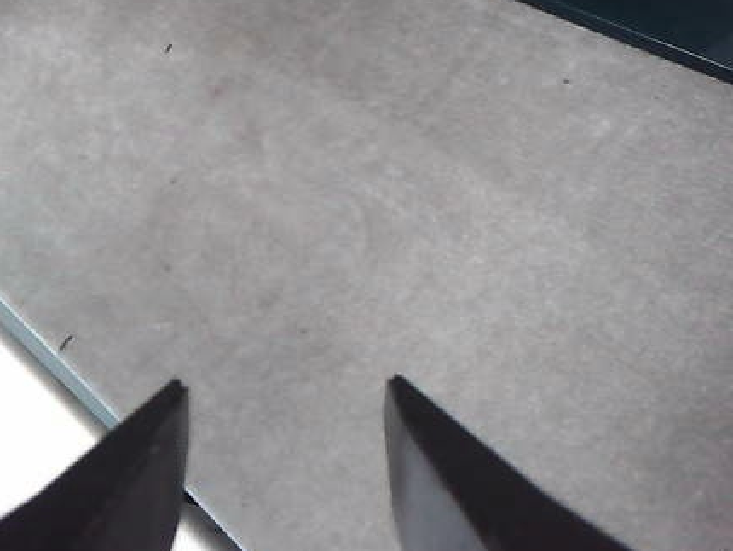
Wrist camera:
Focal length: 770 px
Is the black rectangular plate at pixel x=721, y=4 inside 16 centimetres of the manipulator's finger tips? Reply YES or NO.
NO
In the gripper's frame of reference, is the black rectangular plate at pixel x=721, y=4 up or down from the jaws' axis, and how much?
up: 4.2 centimetres
